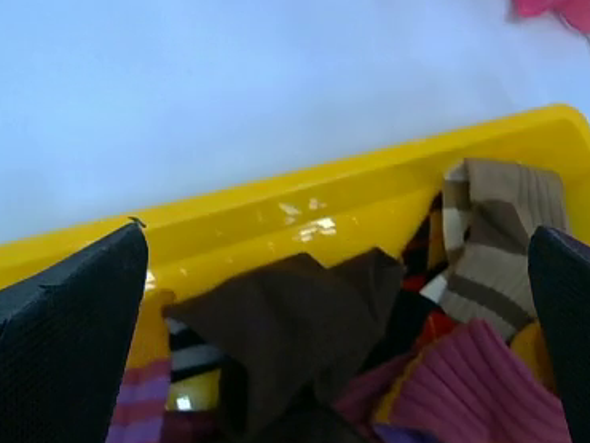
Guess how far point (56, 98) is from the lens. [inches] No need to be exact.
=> It's roughly 14 in from the lens.
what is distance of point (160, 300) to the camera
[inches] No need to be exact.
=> Roughly 13 in.
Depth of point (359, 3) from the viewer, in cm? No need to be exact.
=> Around 45 cm.
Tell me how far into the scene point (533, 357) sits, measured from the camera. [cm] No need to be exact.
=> Looks like 34 cm.
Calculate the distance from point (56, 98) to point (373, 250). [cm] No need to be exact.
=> My estimate is 20 cm.
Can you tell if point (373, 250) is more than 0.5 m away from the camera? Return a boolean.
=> false
